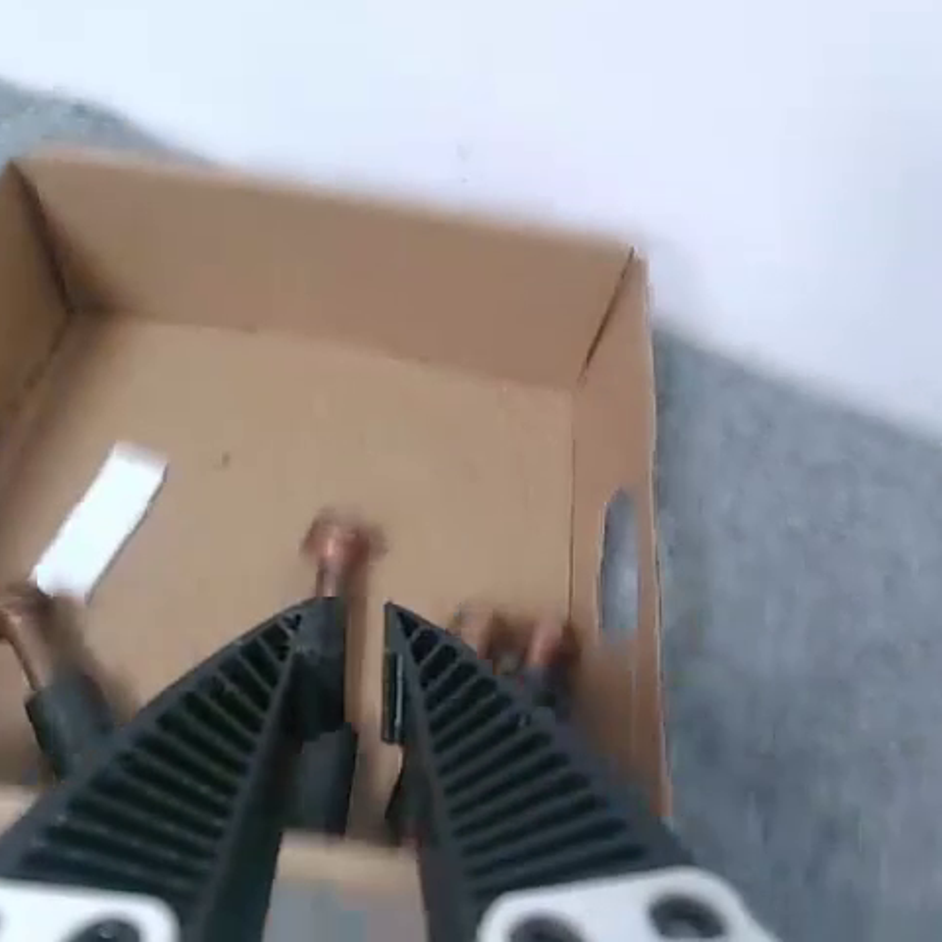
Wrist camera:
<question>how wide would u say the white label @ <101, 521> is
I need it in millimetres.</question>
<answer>I'd say 18 mm.</answer>
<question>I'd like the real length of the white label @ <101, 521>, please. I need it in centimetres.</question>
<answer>Around 5.1 cm long.</answer>
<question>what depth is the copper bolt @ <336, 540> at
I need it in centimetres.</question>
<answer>It's about 25.6 cm away.</answer>
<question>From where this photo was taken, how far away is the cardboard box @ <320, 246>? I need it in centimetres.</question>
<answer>Its depth is about 27.9 cm.</answer>
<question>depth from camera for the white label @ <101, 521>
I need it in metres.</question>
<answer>About 0.266 m.</answer>
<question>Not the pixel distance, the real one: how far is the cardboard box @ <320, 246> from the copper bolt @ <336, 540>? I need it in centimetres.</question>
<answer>roughly 9.4 cm</answer>
